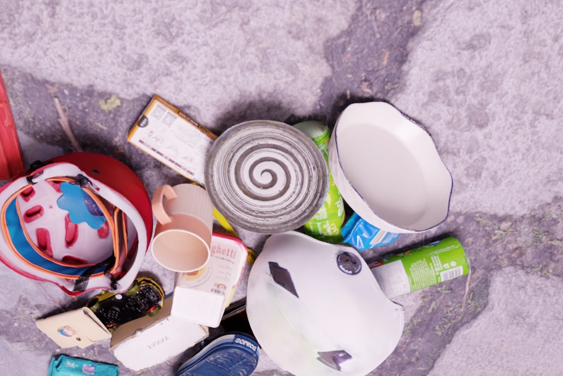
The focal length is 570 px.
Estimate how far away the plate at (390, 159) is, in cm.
79.3
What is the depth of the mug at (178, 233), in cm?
81.4
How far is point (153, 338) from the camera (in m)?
0.96
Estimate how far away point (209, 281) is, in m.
0.83
